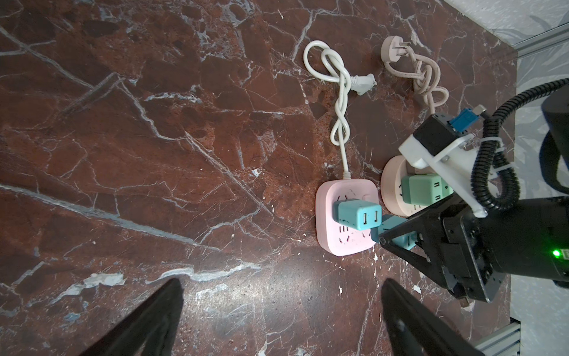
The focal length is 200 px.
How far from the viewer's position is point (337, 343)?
1.023ft

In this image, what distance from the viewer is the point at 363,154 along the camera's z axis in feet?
1.09

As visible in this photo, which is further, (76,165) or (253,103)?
(253,103)

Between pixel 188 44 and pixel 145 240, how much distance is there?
8.17 inches

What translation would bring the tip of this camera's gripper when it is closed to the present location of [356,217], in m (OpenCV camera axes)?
(0.085, -0.008, 0.135)

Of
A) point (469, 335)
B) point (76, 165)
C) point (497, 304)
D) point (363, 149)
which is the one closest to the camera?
point (76, 165)

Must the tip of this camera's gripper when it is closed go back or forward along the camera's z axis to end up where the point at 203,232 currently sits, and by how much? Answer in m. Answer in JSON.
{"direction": "forward", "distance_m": 0.140}

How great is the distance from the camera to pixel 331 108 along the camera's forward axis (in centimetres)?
30.6

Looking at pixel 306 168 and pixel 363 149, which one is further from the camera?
pixel 363 149

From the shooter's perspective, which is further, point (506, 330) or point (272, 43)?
point (506, 330)

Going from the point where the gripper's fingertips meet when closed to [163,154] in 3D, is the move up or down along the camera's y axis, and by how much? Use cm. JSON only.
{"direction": "up", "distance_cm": 7.5}

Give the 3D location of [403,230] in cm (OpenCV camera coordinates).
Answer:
(13.1, 5.4, 21.8)

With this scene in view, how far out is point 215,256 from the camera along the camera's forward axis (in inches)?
9.42

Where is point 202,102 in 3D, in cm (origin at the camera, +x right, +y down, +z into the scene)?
(-9.4, -8.1, 23.2)

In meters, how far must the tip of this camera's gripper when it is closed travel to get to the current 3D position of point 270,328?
0.22

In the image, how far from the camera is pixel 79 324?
0.19m

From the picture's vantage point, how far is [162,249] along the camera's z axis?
0.713ft

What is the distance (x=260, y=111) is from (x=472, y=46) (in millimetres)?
554

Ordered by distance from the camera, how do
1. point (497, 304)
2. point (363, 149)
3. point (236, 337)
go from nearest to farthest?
point (236, 337) < point (363, 149) < point (497, 304)

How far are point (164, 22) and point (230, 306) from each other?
0.32m

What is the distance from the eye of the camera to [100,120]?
196 millimetres

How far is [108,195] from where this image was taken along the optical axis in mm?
198

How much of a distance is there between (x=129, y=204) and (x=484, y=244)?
0.33 m

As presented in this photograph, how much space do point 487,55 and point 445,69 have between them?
0.19 m

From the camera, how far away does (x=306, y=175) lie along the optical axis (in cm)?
28.8

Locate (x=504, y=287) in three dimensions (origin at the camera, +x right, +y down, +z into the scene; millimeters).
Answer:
(594, 274, 534)

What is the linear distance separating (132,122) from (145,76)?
0.05 metres
